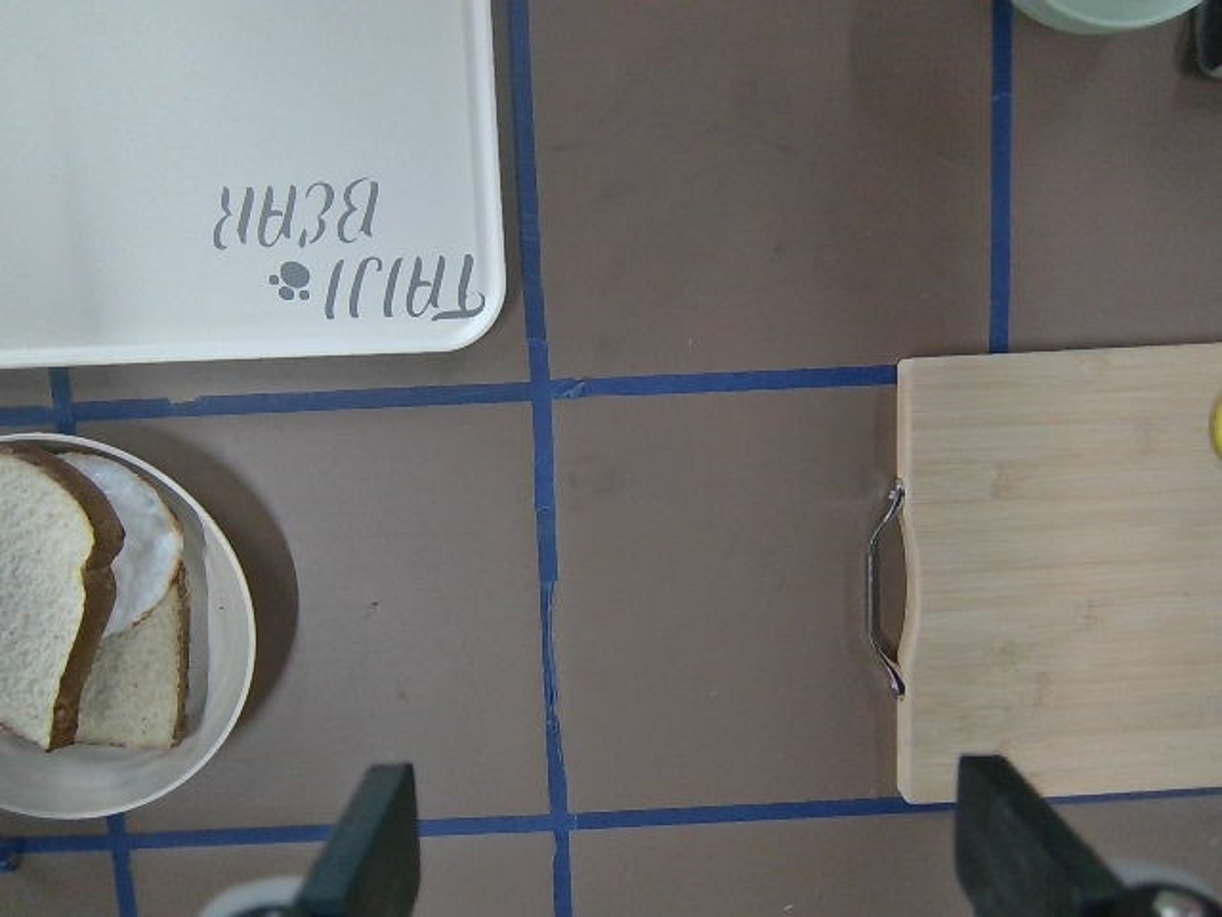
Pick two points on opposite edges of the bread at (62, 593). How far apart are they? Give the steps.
Real span ≈ 14.4 cm
Opposite edges: (62, 461), (62, 746)
Apparent span = 746 - 461 = 285 px
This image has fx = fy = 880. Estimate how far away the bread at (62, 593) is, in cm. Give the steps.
Depth = focal length · real span / apparent span = 880 · 14.4 / 285 = 44.5 cm
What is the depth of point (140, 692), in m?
0.458
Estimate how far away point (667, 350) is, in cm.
45.5
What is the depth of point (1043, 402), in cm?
44.7
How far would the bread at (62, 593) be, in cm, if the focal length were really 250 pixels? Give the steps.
Depth = focal length · real span / apparent span = 250 · 14.4 / 285 = 12.6 cm
